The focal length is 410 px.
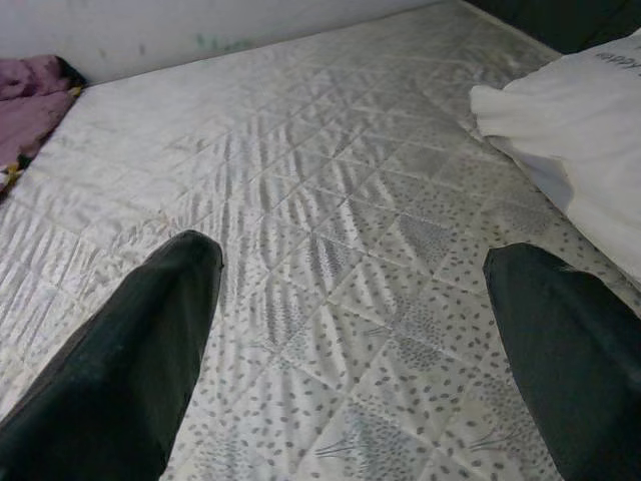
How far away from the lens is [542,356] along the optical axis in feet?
0.26

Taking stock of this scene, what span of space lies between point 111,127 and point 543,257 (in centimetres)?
117.0

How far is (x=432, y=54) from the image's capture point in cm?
104.5

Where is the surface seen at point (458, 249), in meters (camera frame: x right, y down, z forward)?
(0.192, 0.017, 0.573)

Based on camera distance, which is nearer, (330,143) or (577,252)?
(577,252)

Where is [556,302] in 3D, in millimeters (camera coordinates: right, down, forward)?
(43, 12, 74)

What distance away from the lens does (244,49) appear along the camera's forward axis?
1306mm

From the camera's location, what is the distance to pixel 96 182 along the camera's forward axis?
868 millimetres

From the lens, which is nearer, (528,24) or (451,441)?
(451,441)

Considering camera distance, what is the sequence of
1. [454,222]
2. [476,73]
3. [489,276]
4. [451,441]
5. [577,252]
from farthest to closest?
[476,73] → [454,222] → [577,252] → [451,441] → [489,276]

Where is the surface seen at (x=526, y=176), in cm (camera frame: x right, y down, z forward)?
(33.3, -9.8, 66.0)

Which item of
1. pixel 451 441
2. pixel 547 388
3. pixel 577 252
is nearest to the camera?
pixel 547 388

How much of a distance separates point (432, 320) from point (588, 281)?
441 mm

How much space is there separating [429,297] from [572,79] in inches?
14.97

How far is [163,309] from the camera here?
70mm

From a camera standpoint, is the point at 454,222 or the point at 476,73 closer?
the point at 454,222

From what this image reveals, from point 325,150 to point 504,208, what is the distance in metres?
0.35

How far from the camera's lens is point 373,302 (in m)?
0.53

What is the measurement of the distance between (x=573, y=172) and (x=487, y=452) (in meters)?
0.35

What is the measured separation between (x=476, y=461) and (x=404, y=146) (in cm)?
54.7

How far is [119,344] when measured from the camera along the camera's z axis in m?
0.06

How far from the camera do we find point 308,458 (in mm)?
409

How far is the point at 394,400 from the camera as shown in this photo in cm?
43.6
